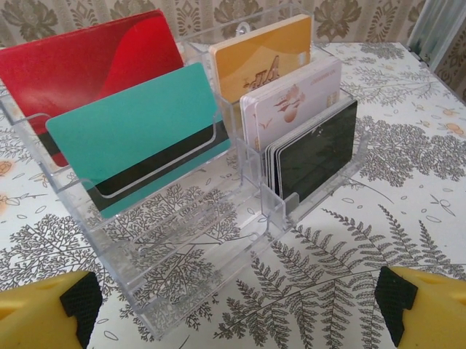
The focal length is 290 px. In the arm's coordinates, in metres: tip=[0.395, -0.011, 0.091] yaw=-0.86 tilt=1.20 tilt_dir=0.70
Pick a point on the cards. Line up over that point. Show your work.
Cards: at (138, 134)
Where the gripper would land: (237, 342)
Error right in the image ≈ -0.049 m
Error up in the image ≈ 0.076 m
Image right, in the arm's axes = (cos(yaw), sin(yaw)) = (cos(-0.86), sin(-0.86)) = (0.652, -0.758)
Image up, in the arm's axes = (-sin(yaw), cos(yaw)) = (0.758, 0.652)
Move = error right × image right + error up × image up = -0.049 × (0.652, -0.758) + 0.076 × (0.758, 0.652) = (0.026, 0.087) m
New position = tip + move = (0.395, -0.011) + (0.026, 0.087) = (0.421, 0.076) m
Length of the move = √(0.026² + 0.087²) = 0.091 m
Lined up to begin with (within 0.02 m)? 0.091 ≥ 0.02, so no
